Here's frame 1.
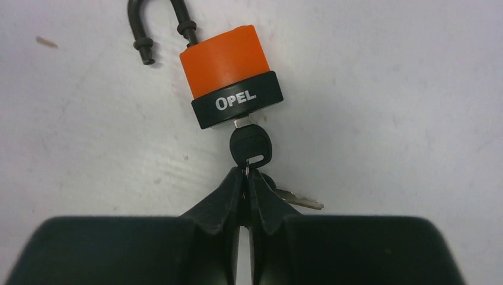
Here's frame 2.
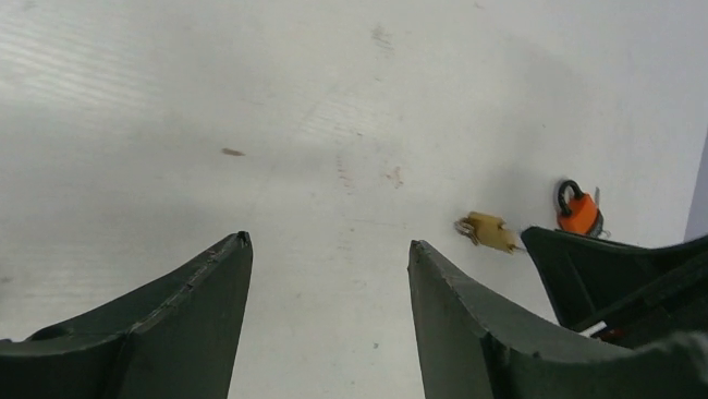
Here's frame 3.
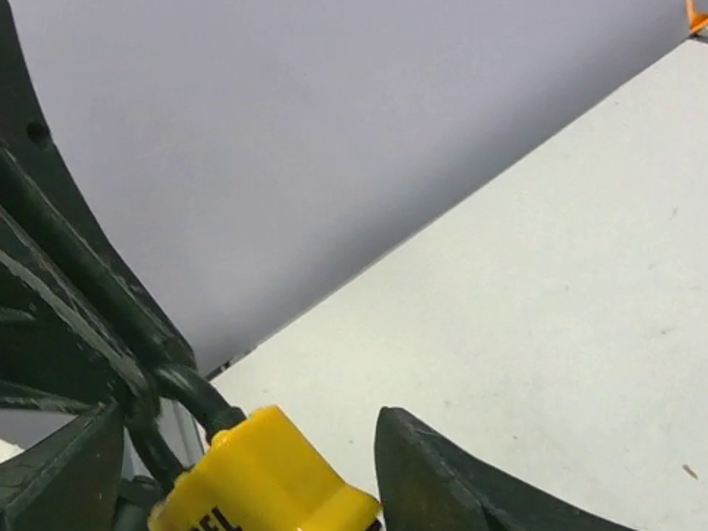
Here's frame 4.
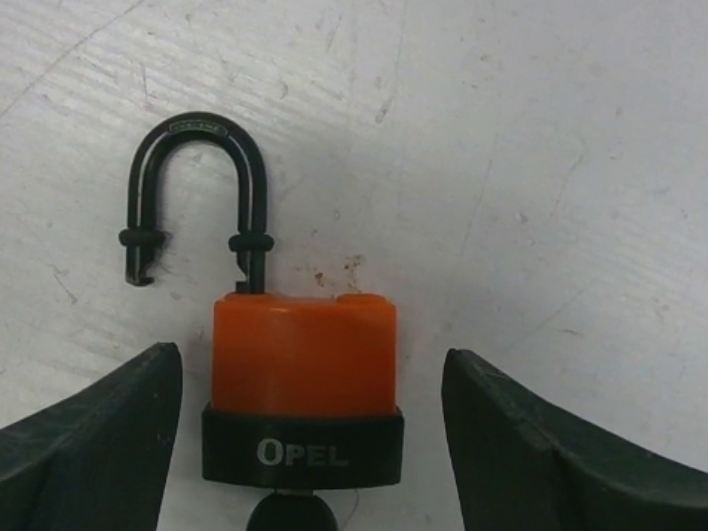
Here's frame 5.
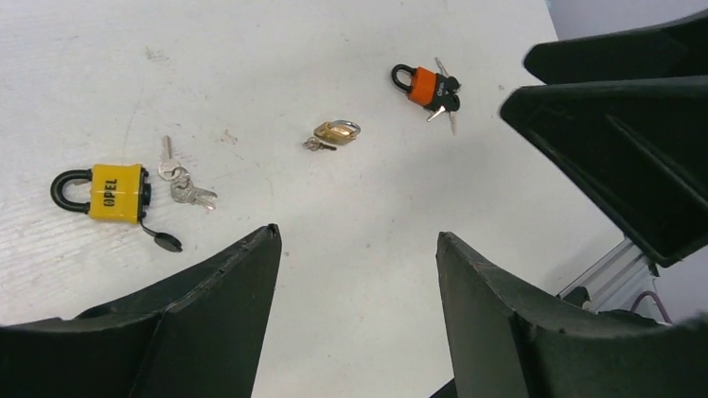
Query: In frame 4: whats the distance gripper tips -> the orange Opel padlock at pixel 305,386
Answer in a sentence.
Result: The orange Opel padlock at pixel 305,386 is 1 centimeter away.
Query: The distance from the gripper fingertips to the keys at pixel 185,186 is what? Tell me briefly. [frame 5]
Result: Something like 28 centimeters.
